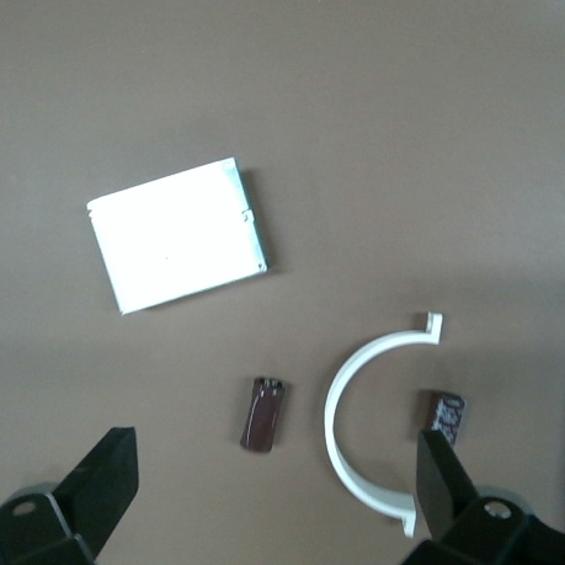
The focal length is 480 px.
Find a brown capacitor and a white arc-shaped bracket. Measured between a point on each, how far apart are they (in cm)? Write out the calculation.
Brown capacitor: at (268, 389), depth ≈ 42.2 cm
White arc-shaped bracket: at (396, 504), depth ≈ 42.4 cm
Difference in the image plane ≈ 15.4 cm
Depth difference = 42.4 − 42.2 = 0.2 cm
Straight-line distance = √(difference in the image plane² + depth difference²) = √(15.4² + 0.2²) = 15.4 cm
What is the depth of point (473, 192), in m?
0.430
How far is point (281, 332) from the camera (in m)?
0.439
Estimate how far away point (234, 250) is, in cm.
39.7
